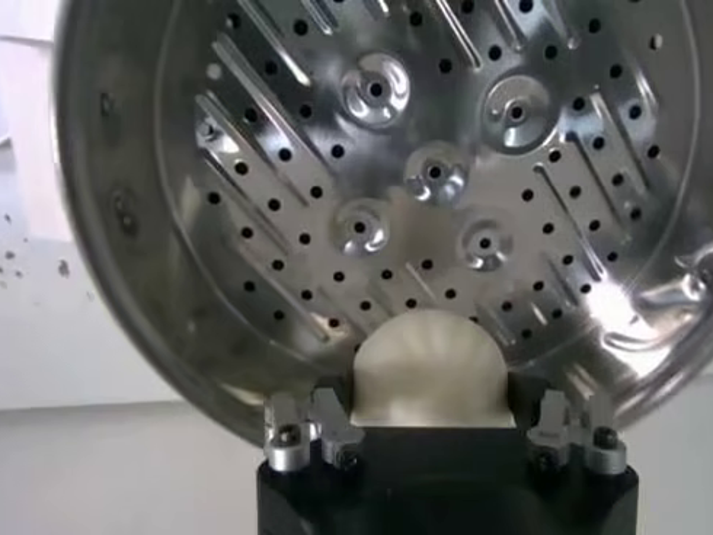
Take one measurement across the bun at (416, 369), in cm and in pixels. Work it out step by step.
True span ≈ 7.3 cm
Edges: (354, 369), (507, 369)
Span in pixels = 507 - 354 = 153 px
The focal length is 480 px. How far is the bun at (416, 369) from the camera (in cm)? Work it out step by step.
Distance = focal length · true span / span in pixels = 480 · 7.3 / 153 = 22.9 cm
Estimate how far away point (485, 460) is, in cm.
14.8
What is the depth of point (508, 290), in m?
0.29
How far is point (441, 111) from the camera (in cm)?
24.2
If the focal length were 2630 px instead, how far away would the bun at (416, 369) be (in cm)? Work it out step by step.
Distance = focal length · true span / span in pixels = 2630 · 7.3 / 153 = 125.5 cm
